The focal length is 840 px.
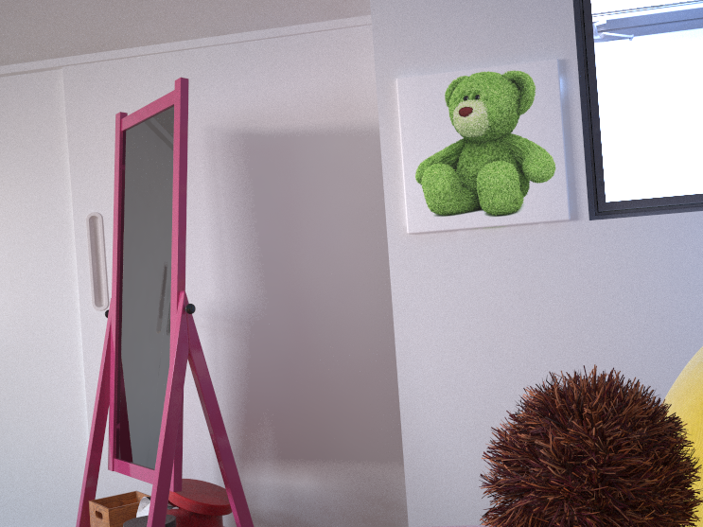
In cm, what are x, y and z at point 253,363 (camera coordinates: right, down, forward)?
(-34, 34, 286)

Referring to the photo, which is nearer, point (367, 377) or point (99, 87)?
point (367, 377)

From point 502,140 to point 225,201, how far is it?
3.40 ft

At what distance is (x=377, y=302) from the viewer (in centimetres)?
277

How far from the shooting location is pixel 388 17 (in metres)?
2.41

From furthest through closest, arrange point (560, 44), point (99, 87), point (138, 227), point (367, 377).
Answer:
point (99, 87) → point (367, 377) → point (138, 227) → point (560, 44)

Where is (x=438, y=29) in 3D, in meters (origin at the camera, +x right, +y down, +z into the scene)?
(0.25, -0.66, 2.38)

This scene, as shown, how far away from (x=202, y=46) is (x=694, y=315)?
182 cm

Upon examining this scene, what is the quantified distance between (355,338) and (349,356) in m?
0.06

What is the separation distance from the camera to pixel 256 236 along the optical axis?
287 cm

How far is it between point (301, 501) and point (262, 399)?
1.21ft

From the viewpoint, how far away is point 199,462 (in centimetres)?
290

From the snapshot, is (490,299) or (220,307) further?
(220,307)

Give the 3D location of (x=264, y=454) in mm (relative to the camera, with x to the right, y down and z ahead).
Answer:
(-297, 653, 2849)

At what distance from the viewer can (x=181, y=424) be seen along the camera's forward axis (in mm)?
2279

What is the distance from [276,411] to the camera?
2.84m

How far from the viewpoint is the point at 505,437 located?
24.8 inches

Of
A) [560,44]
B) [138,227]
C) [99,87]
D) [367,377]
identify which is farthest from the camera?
[99,87]

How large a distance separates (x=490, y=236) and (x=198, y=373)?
35.1 inches

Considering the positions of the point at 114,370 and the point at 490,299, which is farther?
the point at 114,370

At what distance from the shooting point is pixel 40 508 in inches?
120

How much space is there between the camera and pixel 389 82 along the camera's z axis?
7.89 ft

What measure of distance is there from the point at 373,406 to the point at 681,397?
1.90 meters
